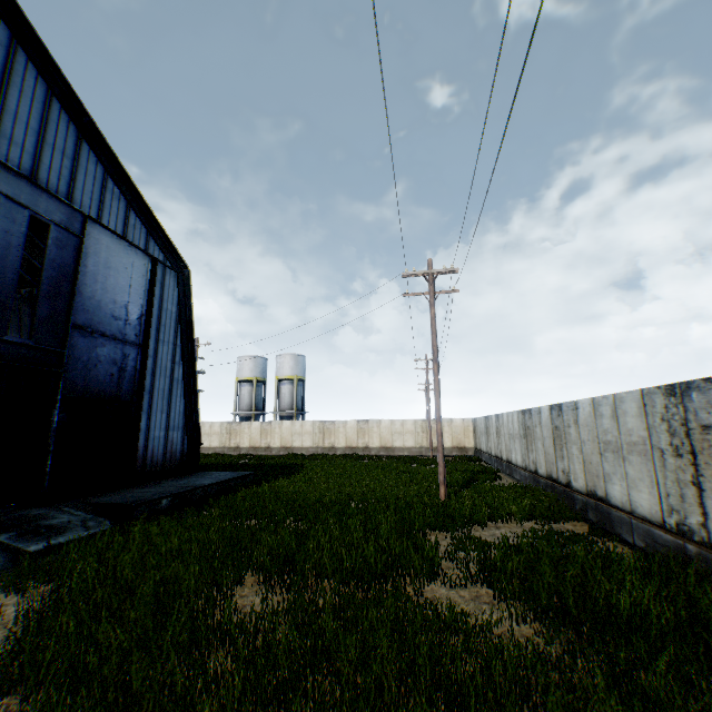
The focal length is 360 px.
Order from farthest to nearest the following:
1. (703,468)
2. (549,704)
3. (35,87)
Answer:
1. (35,87)
2. (703,468)
3. (549,704)

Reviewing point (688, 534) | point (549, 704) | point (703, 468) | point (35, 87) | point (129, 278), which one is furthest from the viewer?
point (129, 278)

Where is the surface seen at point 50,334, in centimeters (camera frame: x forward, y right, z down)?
(1223, -1049, -75)

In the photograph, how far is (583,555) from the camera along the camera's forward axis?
269 inches

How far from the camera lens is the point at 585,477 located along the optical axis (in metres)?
11.0

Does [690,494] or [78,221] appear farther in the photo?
[78,221]

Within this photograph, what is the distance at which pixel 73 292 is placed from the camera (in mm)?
13133

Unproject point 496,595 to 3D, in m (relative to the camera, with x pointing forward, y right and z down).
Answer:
(6.44, 2.55, 4.34)

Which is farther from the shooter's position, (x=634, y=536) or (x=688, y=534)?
(x=634, y=536)

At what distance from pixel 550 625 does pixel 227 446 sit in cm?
3949

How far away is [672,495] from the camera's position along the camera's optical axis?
23.5 ft

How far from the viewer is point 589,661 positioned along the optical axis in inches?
170

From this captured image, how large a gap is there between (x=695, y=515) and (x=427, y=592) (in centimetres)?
513

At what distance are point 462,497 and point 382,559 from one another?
7451 millimetres

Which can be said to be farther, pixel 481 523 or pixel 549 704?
pixel 481 523

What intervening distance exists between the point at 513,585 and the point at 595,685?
2.28 meters

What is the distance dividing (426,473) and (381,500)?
6936 mm

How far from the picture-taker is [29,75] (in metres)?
12.1

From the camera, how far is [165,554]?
781 centimetres

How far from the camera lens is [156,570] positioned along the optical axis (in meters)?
6.46

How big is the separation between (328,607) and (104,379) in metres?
13.5

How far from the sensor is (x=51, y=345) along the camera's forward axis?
1225 cm

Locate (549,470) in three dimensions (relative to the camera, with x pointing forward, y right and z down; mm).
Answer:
(14250, 7726, 4564)
